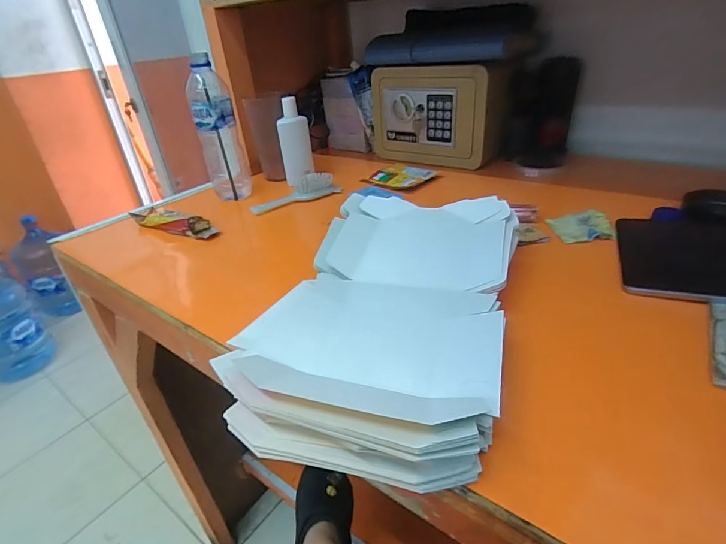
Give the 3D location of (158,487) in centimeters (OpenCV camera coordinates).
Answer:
(-57.6, 60.6, 115.2)

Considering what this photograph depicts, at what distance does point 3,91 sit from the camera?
1698mm

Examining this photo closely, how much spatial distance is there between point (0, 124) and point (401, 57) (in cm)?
189.2

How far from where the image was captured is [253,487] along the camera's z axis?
1089 mm

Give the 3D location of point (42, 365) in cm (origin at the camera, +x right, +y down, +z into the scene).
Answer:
(-126.2, 36.6, 161.0)

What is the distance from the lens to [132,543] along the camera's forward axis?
104.0 centimetres

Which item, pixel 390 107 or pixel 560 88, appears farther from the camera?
pixel 390 107

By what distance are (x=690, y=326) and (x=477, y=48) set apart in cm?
49.0

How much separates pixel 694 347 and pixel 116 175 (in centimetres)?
232.4

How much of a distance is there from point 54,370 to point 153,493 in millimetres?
831

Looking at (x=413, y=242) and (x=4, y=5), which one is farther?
(x=4, y=5)

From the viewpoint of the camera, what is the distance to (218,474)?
1.018 m

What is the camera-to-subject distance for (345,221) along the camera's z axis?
0.477 metres

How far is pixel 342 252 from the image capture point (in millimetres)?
438

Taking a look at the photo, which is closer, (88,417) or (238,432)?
(238,432)

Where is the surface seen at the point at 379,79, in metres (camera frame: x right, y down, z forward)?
(0.031, -0.357, 0.761)

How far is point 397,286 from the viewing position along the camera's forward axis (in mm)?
397

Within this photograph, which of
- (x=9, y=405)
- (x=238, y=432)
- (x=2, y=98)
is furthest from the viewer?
(x=2, y=98)

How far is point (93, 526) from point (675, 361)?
1.365 metres

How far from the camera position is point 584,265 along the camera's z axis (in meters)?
0.443

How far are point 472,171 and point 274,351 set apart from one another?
55.6cm

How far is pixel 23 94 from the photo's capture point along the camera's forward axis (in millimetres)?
1703

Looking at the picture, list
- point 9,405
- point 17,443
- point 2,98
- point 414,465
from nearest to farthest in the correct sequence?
point 414,465 → point 17,443 → point 9,405 → point 2,98
